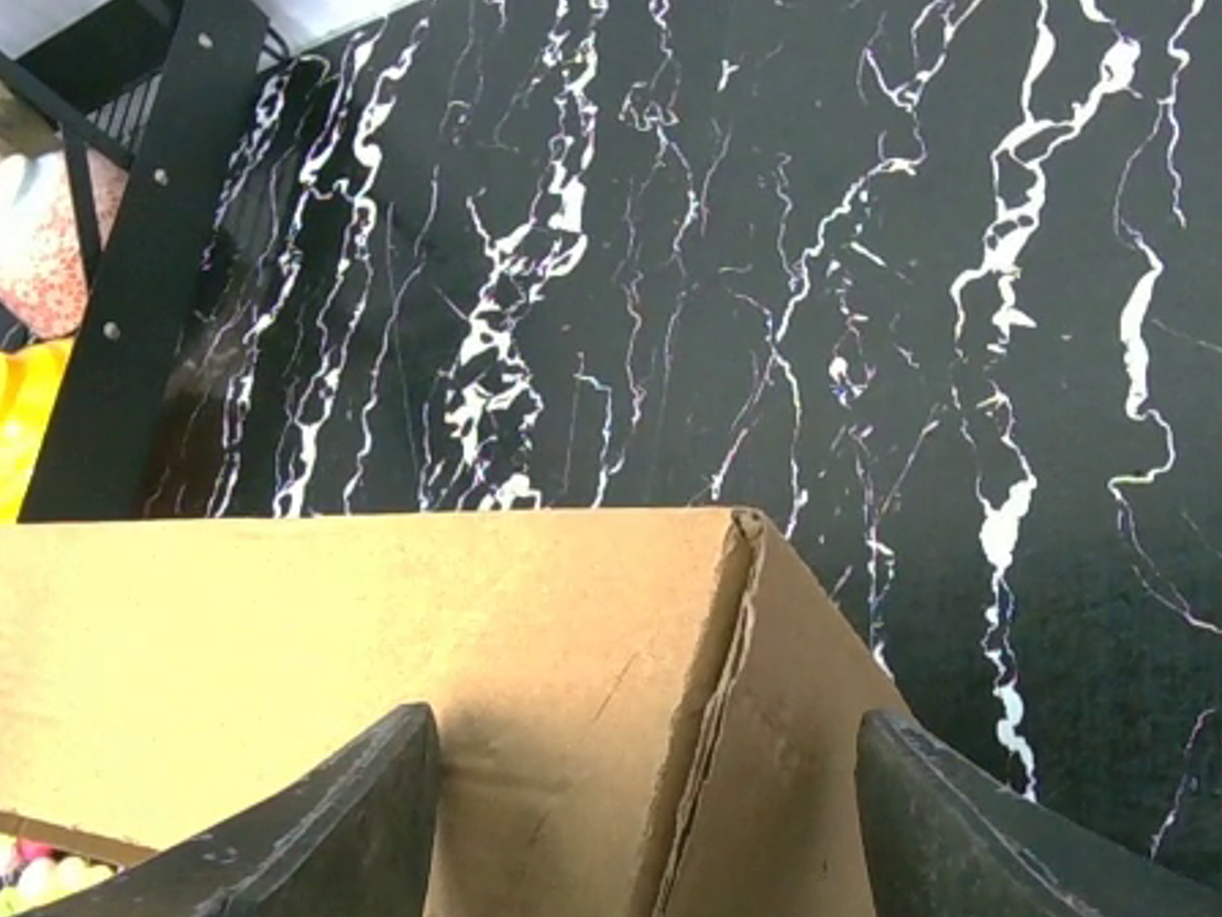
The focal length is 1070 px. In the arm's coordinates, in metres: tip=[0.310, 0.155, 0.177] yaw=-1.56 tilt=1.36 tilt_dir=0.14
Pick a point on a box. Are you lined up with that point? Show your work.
Box: at (645, 680)
Where the gripper would land, going straight down: (647, 735)
Offset right in the picture ≈ 0.009 m
Offset up in the picture ≈ 0.001 m
Picture right, in the arm's axes = (cos(yaw), sin(yaw)) = (cos(-1.56), sin(-1.56)) = (0.011, -1.000)
Picture up, in the arm's axes = (-sin(yaw), cos(yaw)) = (1.000, 0.011)
Move = offset right · picture right + offset up · picture up = 0.009 · (0.011, -1.000) + 0.001 · (1.000, 0.011) = (0.001, -0.009) m
Goal = tip + move = (0.310, 0.155) + (0.001, -0.009) = (0.311, 0.146) m
Length of the move = √(0.001² + (-0.009)²) = 0.009 m
Lined up (within 0.02 m)? 0.009 < 0.02, so yes
